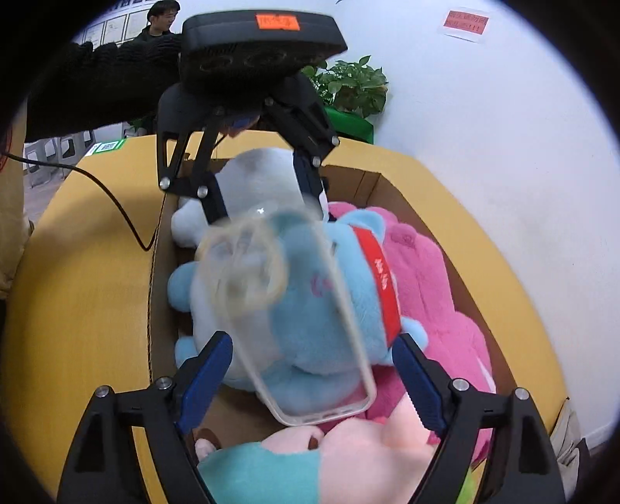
The distance of the potted plant located at (x=352, y=89) from the pink plush located at (x=438, y=302) is about 1105 mm.
Given the surface at (x=445, y=218) and the pink plush located at (x=438, y=302), the farther one from the lens is the surface at (x=445, y=218).
The range from the camera to the potted plant located at (x=352, y=89) is 892 mm.
In terms of distance to the camera, between the surface at (x=380, y=139) and the surface at (x=191, y=191) the larger belongs to the surface at (x=380, y=139).
As far as I can tell, the surface at (x=304, y=83) is 150 mm from the camera.
The surface at (x=301, y=86) sits 150 mm from the camera.
The depth at the surface at (x=491, y=260) is 524 mm.
